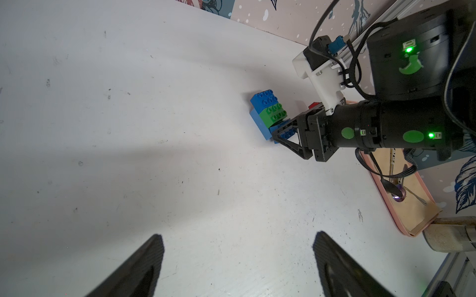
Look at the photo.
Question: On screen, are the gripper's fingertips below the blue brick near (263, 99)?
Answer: Yes.

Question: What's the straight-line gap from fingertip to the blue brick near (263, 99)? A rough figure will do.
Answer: 11 inches.

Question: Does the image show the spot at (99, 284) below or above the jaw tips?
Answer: Below.

